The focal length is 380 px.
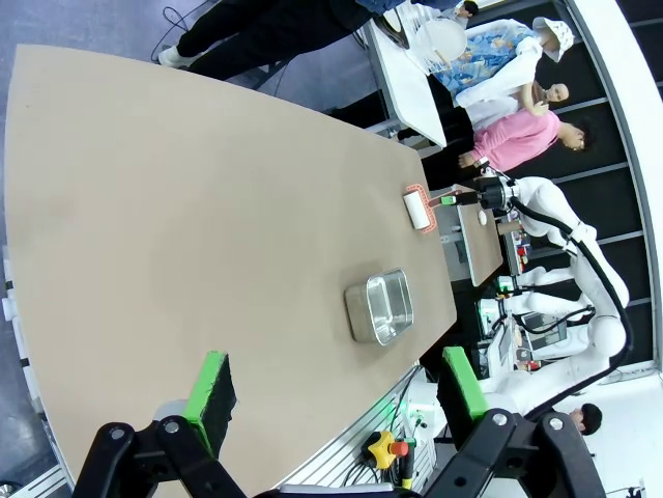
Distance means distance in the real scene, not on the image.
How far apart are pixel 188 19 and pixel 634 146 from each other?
14.151ft

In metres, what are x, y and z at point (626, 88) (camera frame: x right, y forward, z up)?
(3.317, 2.971, 1.860)

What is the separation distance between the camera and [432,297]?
3.477 ft

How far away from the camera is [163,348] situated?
0.375m

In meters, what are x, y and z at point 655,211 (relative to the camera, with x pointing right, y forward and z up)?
(3.491, 2.937, 0.468)

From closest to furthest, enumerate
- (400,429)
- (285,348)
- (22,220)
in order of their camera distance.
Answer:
(22,220), (285,348), (400,429)

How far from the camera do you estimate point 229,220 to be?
496 millimetres

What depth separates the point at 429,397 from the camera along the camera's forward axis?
1085mm

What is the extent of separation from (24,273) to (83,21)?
4.975 feet

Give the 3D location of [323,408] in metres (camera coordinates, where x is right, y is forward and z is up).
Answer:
(-0.011, 0.572, -0.247)

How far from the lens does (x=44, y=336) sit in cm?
26.8

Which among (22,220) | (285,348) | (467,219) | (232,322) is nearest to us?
(22,220)

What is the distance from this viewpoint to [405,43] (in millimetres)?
1495

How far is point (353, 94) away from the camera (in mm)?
2931

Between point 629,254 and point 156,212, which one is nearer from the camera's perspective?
point 156,212

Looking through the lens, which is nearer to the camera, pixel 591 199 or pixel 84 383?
pixel 84 383

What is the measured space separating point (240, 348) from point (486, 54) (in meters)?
2.249

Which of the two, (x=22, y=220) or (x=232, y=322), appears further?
(x=232, y=322)

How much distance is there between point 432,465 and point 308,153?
46.54 inches

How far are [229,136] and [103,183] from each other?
220 mm

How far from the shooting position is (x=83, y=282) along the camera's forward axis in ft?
1.031

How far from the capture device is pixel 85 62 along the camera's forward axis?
336mm

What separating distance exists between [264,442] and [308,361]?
0.490 ft
